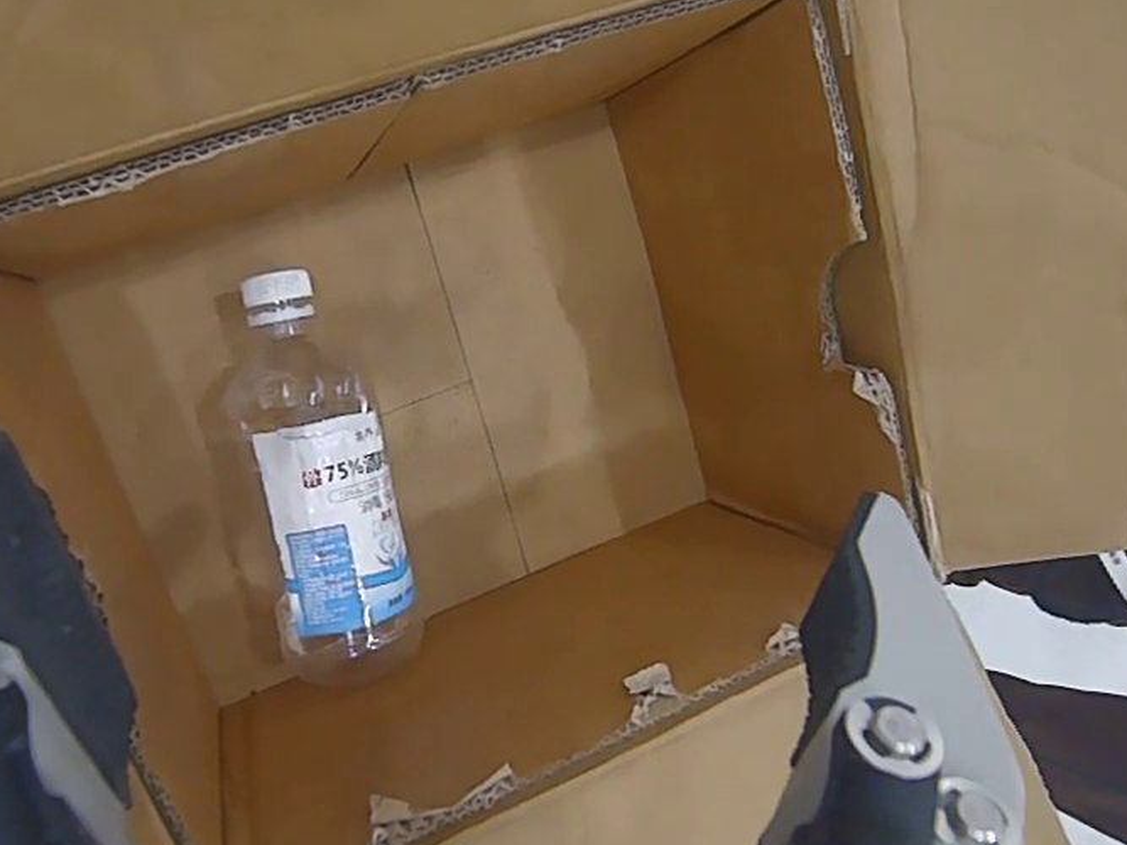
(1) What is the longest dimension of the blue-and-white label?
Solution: 9.0 cm
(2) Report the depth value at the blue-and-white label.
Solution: 33.9 cm
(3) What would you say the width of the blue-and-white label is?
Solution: 5.3 cm
